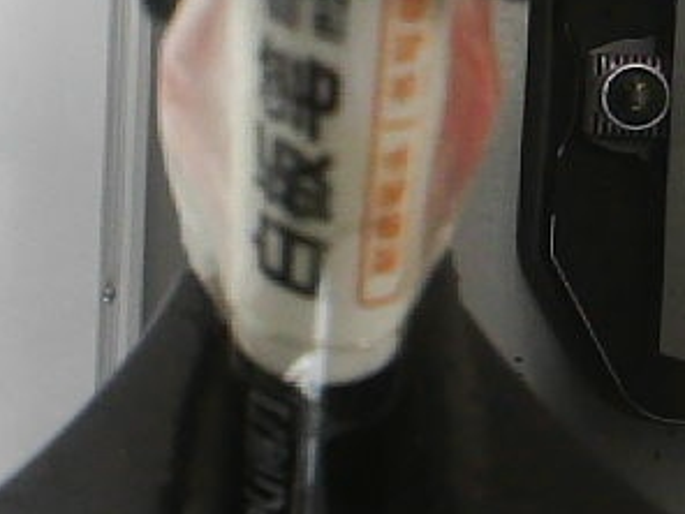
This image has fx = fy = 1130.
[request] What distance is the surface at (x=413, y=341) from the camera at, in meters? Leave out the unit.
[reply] 0.102
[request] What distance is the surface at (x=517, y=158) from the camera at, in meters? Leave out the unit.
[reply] 1.030
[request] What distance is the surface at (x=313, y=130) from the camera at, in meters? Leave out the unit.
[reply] 0.084
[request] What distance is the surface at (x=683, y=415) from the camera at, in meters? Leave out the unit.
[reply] 0.919
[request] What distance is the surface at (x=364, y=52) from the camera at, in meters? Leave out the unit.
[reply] 0.080
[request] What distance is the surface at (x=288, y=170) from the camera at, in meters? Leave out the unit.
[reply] 0.087
